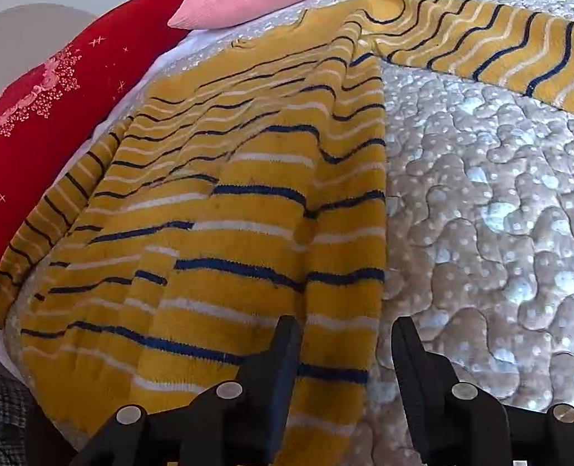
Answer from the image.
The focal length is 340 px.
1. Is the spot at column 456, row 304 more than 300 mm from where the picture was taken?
Nope
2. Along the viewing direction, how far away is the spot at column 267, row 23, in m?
The spot at column 267, row 23 has a depth from the camera of 0.529 m.
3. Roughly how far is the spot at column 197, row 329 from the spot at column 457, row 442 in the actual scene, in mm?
The distance from the spot at column 197, row 329 to the spot at column 457, row 442 is 124 mm.
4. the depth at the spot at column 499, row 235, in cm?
Relative to the camera, the spot at column 499, row 235 sits at a depth of 13.6 cm.
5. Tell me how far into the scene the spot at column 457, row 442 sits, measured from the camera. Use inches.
Measured from the camera, the spot at column 457, row 442 is 2.4 in away.
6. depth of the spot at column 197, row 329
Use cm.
In this image, the depth of the spot at column 197, row 329 is roughly 15.5 cm.
